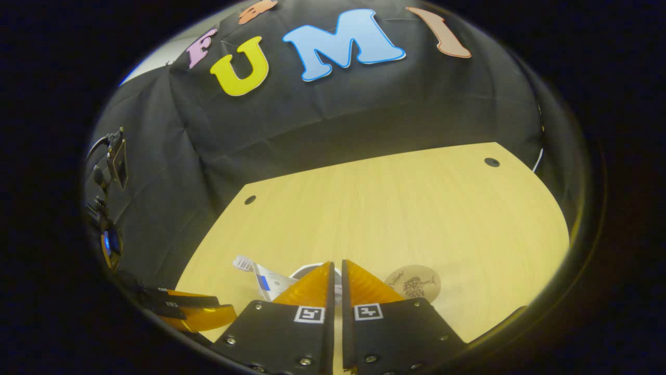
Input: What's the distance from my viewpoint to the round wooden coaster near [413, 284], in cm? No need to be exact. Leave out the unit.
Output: 20
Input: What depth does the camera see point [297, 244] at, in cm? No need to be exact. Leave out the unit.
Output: 34
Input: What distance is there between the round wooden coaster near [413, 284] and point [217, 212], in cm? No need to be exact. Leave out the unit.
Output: 93
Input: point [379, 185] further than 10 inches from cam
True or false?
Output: true
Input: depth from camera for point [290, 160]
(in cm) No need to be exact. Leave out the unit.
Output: 62
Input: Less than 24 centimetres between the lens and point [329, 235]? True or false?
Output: false
